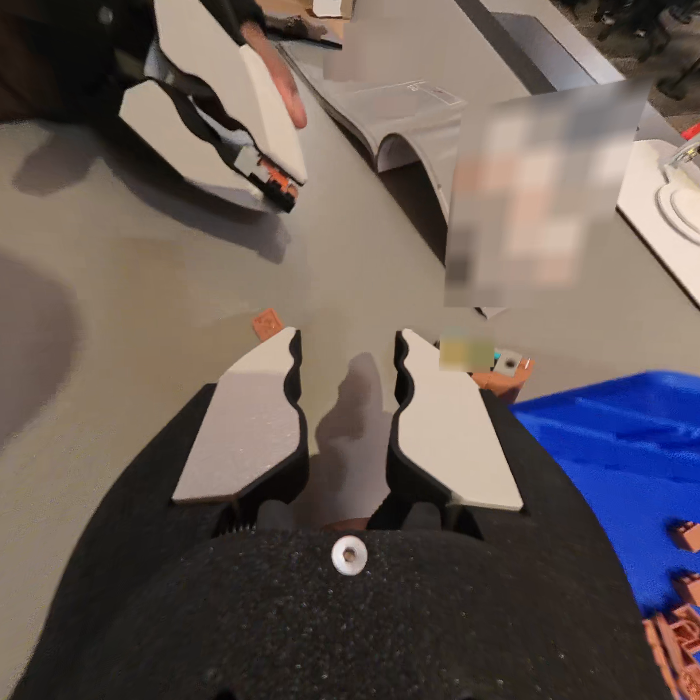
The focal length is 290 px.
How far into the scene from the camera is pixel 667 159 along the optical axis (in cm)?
34.2

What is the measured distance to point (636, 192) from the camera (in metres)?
0.31

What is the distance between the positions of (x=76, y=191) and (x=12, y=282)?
0.248 feet

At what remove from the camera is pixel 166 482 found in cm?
6.4

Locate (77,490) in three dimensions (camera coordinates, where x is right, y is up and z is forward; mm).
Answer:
(-130, -67, 140)

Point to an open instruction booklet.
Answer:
[409,128]

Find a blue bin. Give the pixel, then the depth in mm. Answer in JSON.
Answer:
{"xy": [606, 466], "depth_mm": 181}

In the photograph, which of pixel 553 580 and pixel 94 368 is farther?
pixel 94 368

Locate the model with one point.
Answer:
(504, 374)

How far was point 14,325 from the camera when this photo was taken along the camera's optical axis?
0.16 m

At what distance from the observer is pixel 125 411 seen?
156 mm

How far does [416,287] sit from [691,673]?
25.4 cm

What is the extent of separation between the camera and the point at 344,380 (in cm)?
18.4

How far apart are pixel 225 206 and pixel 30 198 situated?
12.0cm

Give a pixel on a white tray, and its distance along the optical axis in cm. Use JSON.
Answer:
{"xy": [667, 212], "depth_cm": 29.7}

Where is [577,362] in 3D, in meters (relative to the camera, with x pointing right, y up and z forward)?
(0.170, -0.010, 0.219)

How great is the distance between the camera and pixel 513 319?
0.23 meters

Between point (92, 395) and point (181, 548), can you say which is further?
point (92, 395)

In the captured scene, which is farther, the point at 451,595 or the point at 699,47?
the point at 699,47

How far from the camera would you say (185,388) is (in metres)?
0.17

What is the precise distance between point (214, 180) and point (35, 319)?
0.13 metres
